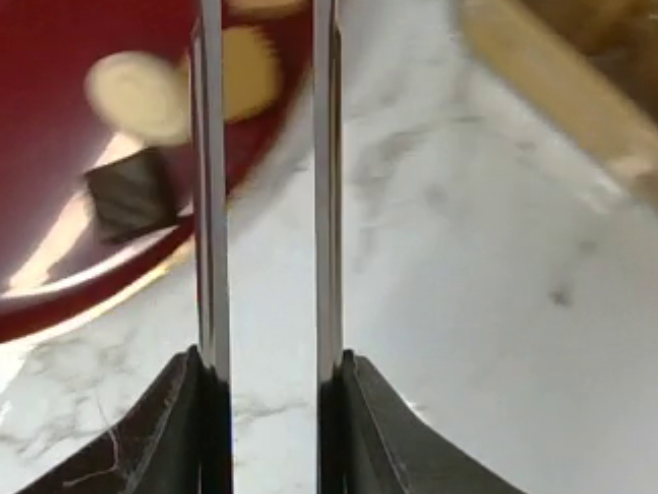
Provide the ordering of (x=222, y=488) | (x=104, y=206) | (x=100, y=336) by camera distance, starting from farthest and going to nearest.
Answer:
1. (x=100, y=336)
2. (x=104, y=206)
3. (x=222, y=488)

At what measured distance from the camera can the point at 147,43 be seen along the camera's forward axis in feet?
0.860

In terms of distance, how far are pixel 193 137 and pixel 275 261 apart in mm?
50

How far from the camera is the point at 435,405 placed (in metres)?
0.271

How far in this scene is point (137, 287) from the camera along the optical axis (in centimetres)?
24.4

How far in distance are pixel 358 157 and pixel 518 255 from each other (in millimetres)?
62

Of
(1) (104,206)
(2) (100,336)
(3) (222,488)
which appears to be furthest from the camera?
(2) (100,336)

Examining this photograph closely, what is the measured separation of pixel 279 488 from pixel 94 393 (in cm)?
7.3

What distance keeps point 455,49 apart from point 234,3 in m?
0.074

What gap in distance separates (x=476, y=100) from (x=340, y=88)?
4.5 cm

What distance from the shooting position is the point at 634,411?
0.270 meters

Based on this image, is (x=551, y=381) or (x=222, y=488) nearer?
(x=222, y=488)

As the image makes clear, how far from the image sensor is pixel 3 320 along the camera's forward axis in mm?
261

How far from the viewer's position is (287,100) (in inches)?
9.60

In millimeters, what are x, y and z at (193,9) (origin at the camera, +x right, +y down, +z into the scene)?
(-45, -78, 261)

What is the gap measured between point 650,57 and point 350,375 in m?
0.179

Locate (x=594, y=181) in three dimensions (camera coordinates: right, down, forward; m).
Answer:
(0.087, -0.021, 0.266)

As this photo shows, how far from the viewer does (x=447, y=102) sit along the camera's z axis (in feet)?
0.872

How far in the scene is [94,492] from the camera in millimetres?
82

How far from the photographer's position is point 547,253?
0.879 ft

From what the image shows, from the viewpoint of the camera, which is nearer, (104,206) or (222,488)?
(222,488)

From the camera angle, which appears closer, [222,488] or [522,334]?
[222,488]

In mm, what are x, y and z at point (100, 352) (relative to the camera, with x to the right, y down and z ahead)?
(-80, 37, 273)
